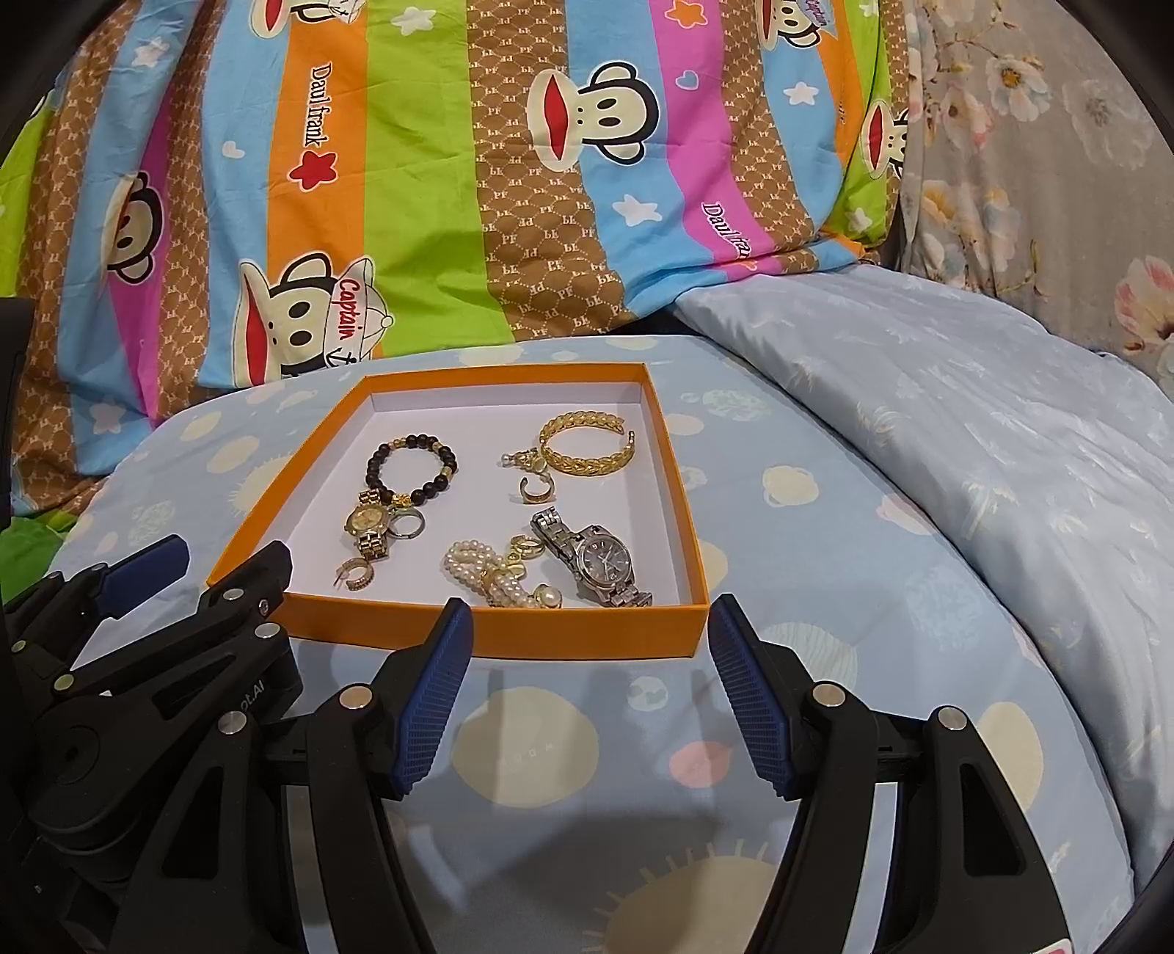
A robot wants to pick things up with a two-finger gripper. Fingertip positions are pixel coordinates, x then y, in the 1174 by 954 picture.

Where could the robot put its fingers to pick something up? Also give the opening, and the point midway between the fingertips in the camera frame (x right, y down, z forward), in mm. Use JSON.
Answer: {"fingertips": [[332, 554], [413, 518]], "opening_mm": 46, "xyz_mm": [-108, 21, 207]}

